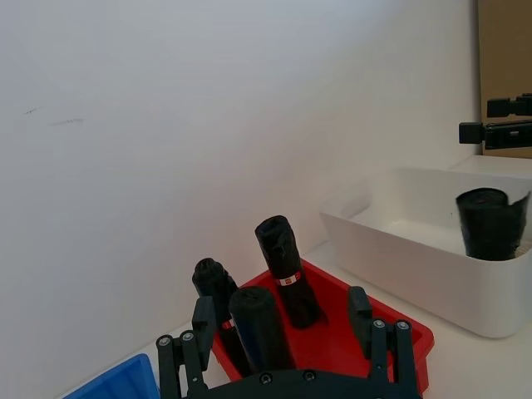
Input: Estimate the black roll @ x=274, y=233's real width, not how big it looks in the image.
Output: Something like 3.8 cm.
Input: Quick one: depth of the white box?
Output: Roughly 61.8 cm from the viewpoint.
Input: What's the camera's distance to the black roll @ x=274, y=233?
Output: Approximately 39.2 cm.
